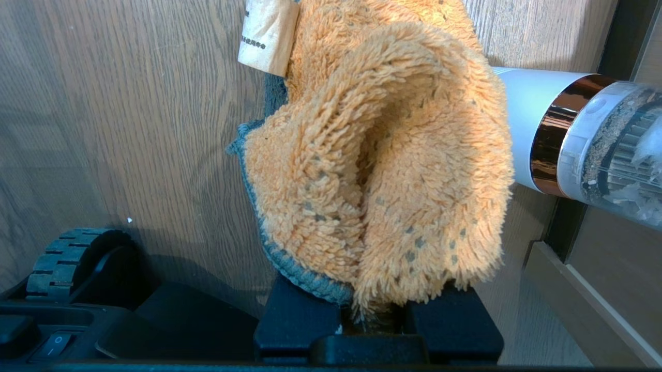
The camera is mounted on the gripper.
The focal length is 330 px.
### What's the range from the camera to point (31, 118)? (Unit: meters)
The depth is 0.411 m.

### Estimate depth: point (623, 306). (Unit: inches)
It's about 13.7 in away.

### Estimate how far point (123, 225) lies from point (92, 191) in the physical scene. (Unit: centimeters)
Around 6.1 cm.

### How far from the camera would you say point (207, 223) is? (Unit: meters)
Looks like 0.466 m.

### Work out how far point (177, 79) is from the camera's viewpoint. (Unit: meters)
The depth is 0.383 m.

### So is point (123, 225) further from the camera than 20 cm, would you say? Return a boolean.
True

